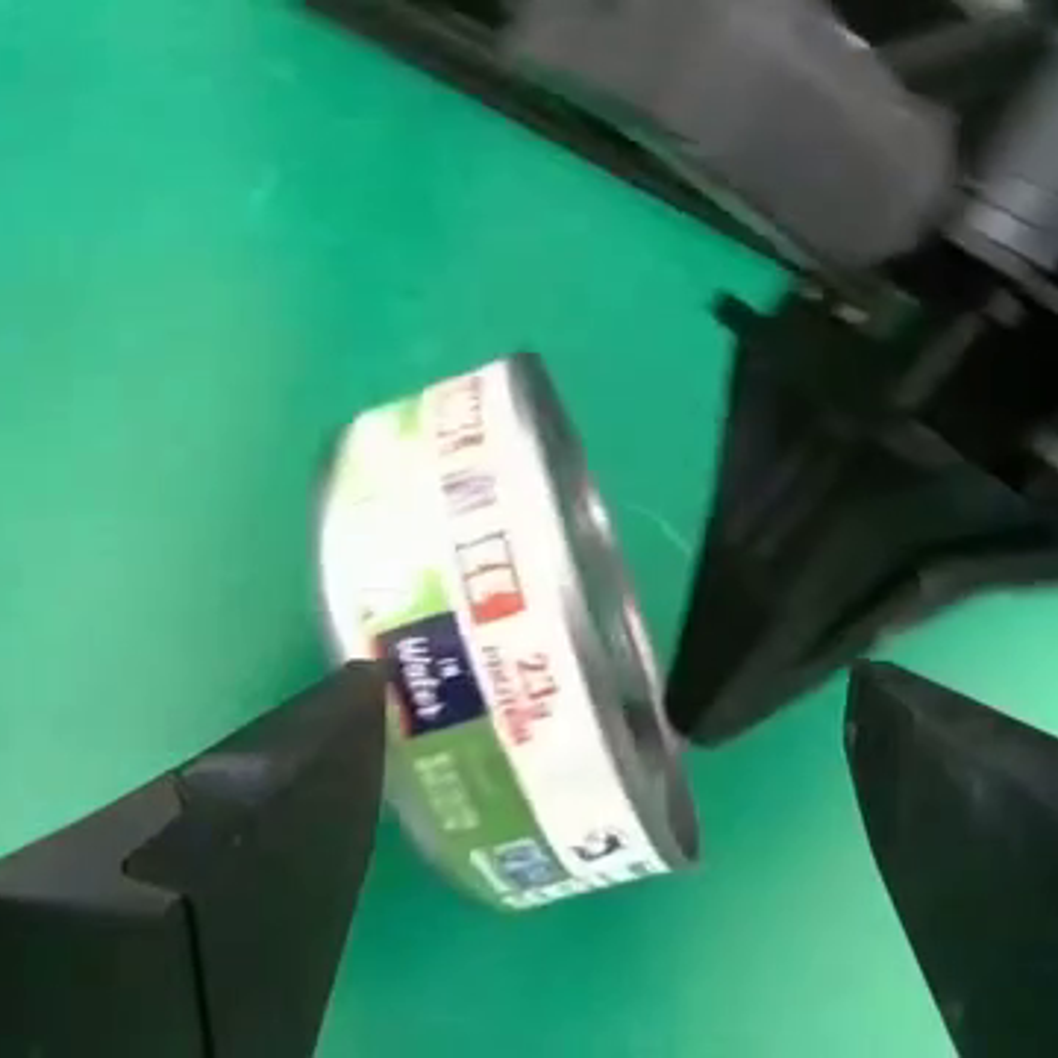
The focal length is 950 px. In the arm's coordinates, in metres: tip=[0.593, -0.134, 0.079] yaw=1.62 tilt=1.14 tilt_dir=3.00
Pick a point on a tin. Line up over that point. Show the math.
Tin: at (501, 636)
Going straight down, the gripper lands at: (505, 802)
Gap right in the image ≈ -0.006 m
Gap up in the image ≈ 0.015 m
Image right, in the arm's axes = (cos(yaw), sin(yaw)) = (cos(1.62), sin(1.62)) = (-0.049, 0.999)
Image up, in the arm's axes = (-sin(yaw), cos(yaw)) = (-0.999, -0.049)
Move = gap right · image right + gap up · image up = -0.006 · (-0.049, 0.999) + 0.015 · (-0.999, -0.049) = (-0.015, -0.007) m
Target = tip + move = (0.593, -0.134) + (-0.015, -0.007) = (0.578, -0.141) m
Distance to move = √((-0.015)² + (-0.007)²) = 0.017 m
Already lined up (within 0.02 m)? 0.017 < 0.02, so yes
